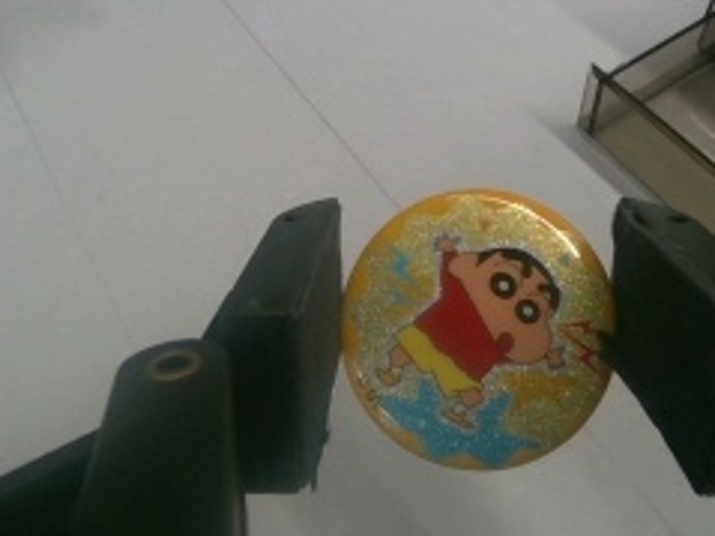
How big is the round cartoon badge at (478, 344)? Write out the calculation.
Physical size ~ 3.5 cm
Endpoints: (478, 193), (478, 468)
Size in pixels = 468 - 193 = 275 px
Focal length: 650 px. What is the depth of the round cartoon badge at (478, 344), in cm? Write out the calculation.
Distance = focal length * physical size / size in pixels = 650 * 3.5 / 275 = 8.3 cm
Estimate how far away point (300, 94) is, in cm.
24.7
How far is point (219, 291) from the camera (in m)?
0.201
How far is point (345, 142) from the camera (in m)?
0.233
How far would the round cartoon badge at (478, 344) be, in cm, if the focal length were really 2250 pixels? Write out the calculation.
Distance = focal length * physical size / size in pixels = 2250 * 3.5 / 275 = 28.6 cm
